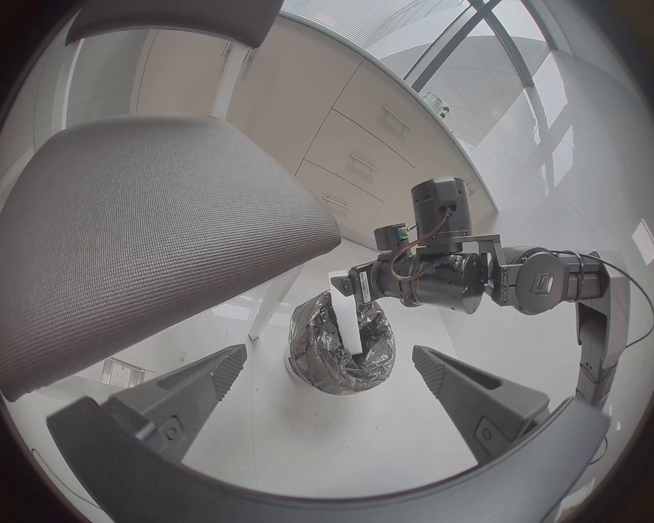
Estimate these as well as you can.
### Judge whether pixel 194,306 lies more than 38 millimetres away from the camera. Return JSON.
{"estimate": true}

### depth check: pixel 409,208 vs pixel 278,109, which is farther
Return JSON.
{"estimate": "pixel 409,208"}

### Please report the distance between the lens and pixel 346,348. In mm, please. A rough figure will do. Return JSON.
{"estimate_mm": 319}

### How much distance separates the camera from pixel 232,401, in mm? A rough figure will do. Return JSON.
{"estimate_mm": 334}

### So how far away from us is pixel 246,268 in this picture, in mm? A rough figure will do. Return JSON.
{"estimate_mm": 105}

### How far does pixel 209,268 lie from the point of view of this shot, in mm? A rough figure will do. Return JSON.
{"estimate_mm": 88}

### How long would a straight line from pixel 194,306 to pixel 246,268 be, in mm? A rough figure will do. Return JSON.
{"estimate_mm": 39}

